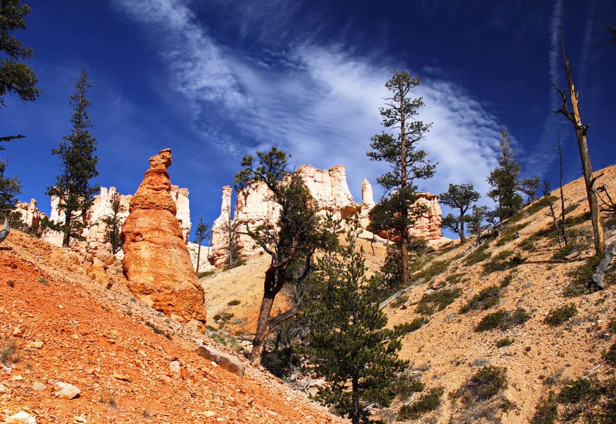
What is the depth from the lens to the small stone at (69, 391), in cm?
515.6
